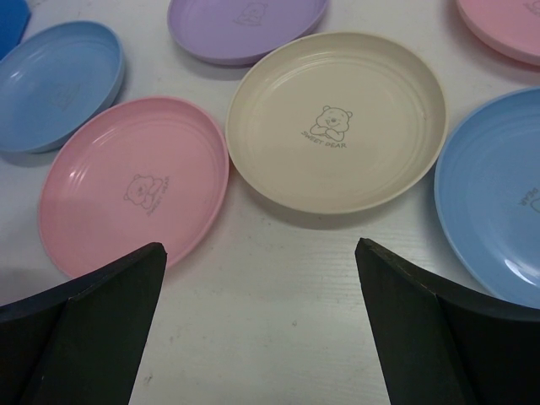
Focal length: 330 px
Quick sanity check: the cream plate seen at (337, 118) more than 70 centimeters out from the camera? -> No.
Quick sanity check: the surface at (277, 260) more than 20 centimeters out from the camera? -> Yes.
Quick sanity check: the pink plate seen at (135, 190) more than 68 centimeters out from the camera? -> No.
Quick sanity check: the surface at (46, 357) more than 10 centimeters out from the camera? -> No.
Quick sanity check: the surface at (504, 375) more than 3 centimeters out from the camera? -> Yes.
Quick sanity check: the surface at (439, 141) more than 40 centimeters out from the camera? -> No.
